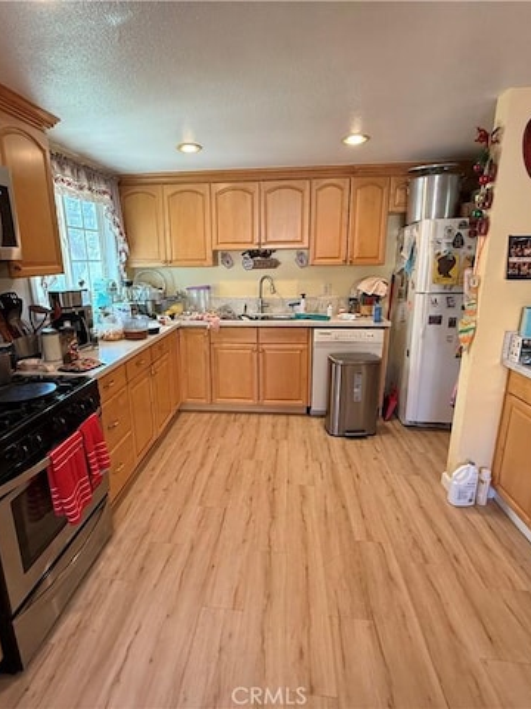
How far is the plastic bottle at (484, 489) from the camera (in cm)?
231.6
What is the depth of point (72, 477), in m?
1.58
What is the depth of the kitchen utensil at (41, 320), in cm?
236.0
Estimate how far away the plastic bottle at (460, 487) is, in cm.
230.3
